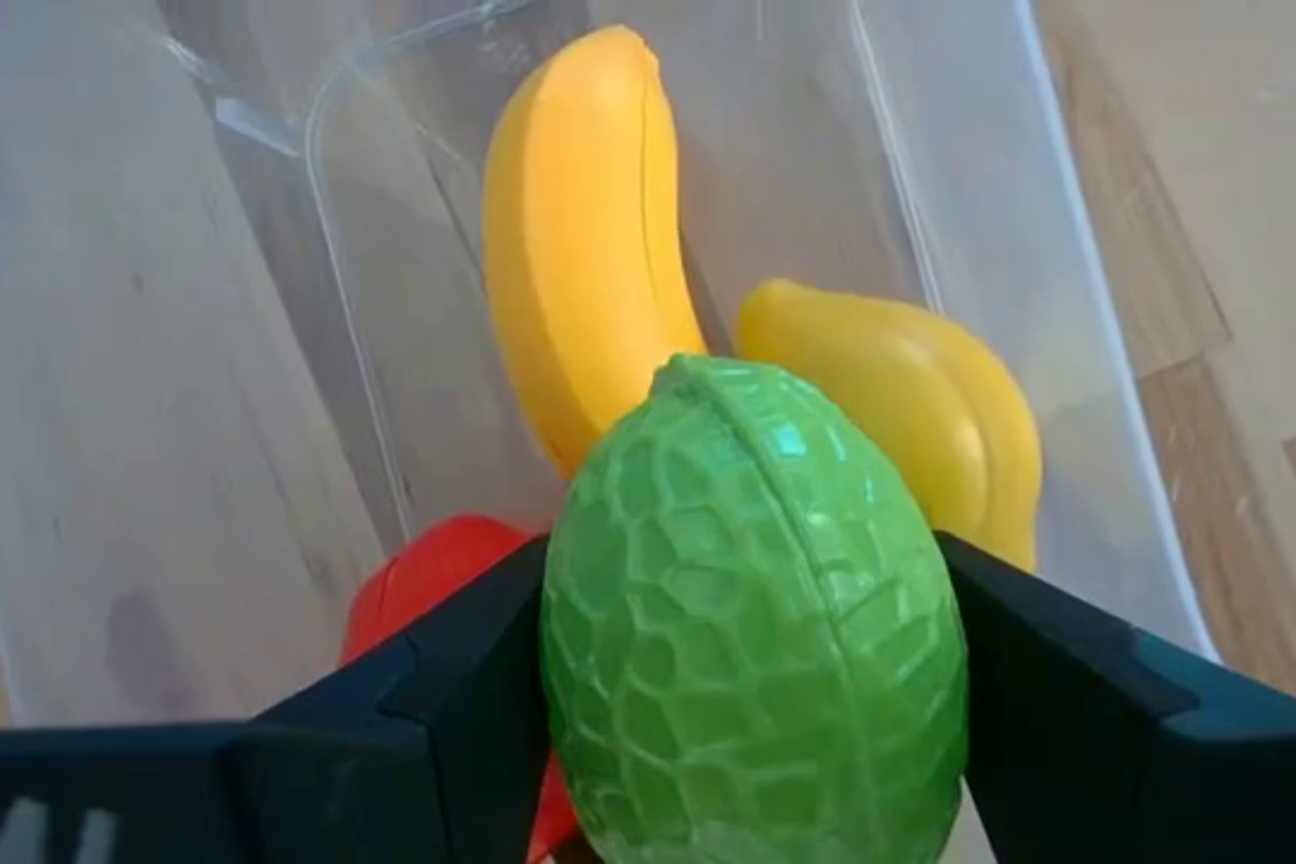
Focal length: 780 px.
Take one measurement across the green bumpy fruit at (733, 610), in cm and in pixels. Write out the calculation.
Physical span ~ 4.3 cm
Endpoints: (543, 610), (956, 610)
Apparent span = 956 - 543 = 413 px
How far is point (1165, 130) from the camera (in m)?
0.149
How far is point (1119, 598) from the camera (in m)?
0.151
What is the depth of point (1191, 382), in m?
0.149
